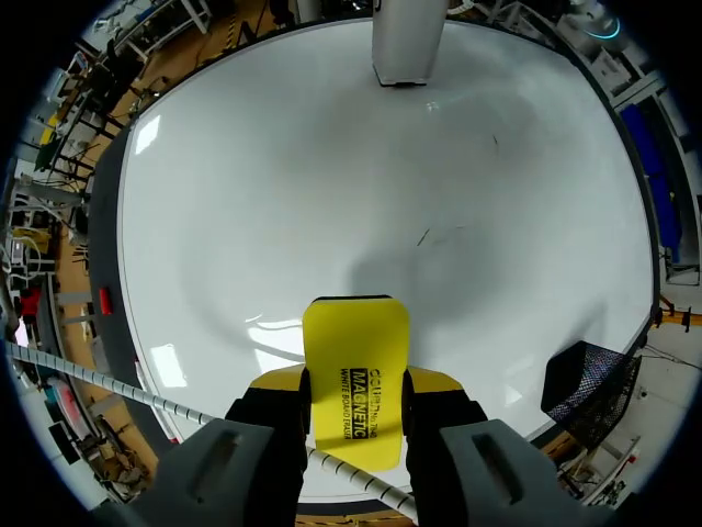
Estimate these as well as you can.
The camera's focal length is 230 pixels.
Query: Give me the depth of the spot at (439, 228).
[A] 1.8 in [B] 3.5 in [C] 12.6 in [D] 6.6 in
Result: [D] 6.6 in
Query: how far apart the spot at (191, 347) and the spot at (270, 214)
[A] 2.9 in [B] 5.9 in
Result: [B] 5.9 in
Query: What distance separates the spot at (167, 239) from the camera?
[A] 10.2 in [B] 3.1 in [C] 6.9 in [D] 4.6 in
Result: [C] 6.9 in
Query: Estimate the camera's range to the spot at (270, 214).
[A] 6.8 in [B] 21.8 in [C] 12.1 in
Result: [A] 6.8 in
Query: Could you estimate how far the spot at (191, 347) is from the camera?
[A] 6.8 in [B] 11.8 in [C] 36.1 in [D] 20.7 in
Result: [A] 6.8 in
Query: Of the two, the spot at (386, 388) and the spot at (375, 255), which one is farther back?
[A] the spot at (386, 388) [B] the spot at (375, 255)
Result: [B] the spot at (375, 255)
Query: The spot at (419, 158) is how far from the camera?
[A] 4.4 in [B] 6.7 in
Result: [B] 6.7 in
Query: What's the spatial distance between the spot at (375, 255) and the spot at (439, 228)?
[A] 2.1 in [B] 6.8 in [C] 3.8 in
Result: [A] 2.1 in
